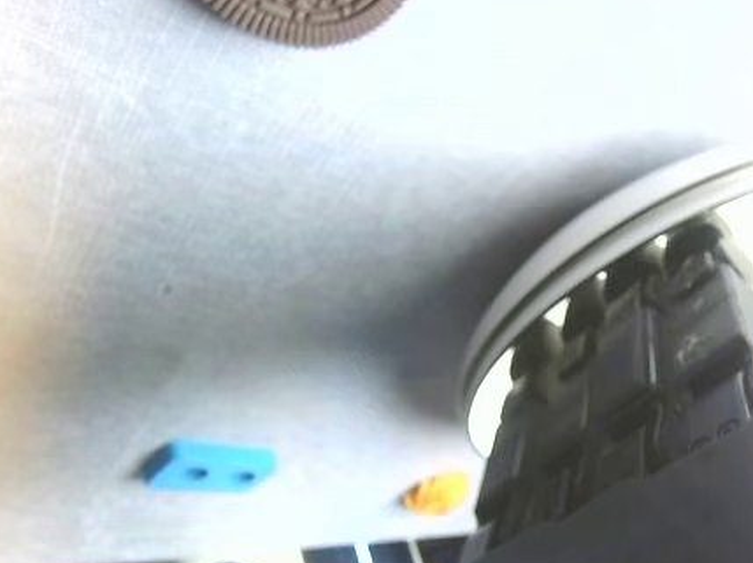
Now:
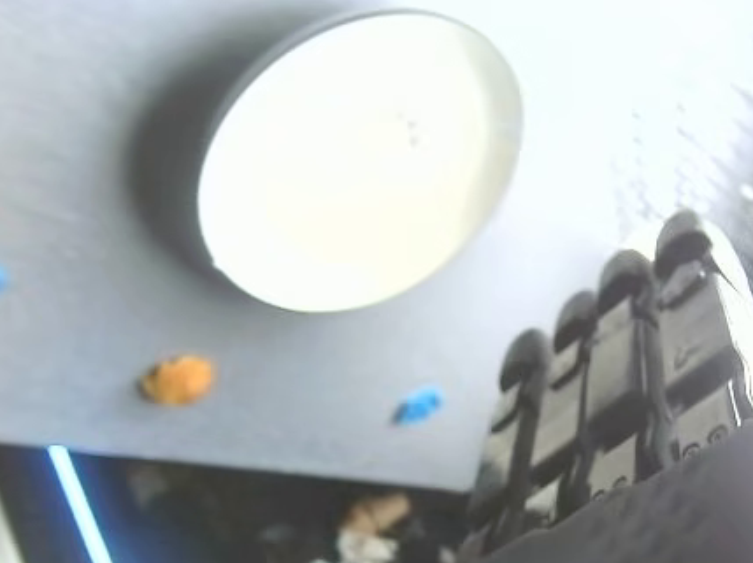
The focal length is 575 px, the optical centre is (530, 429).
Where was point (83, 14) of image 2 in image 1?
[328, 238]
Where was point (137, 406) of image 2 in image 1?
[400, 516]
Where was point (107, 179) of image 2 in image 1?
[366, 368]
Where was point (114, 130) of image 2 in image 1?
[371, 329]
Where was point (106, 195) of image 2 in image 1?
[365, 379]
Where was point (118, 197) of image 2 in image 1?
[377, 378]
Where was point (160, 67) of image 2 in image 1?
[416, 263]
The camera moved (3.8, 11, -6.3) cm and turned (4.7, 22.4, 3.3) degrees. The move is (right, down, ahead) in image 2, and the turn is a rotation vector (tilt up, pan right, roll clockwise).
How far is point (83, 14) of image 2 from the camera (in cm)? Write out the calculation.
In image 1: (328, 238)
Lens distortion: too large to triangulate
Depth by eye ≈ 20.0 cm
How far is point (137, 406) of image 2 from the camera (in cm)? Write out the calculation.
In image 1: (400, 516)
Lens distortion: small
Without the rotation = (400, 516) rotated by (-4.7, -22.4, -3.3) degrees = (128, 604)
Shift in y = 604 - 406 = 198 px
Pixels from centre = 604 - 429 = 175 px
Depth = (focal length × move down - pixels from centre × move ahead) / shift = (575 × 11 - 175 × (-6.3)) / 198 = (6325 - (-1102.5)) / 198 = 7427.5 / 198 = 37.5 cm
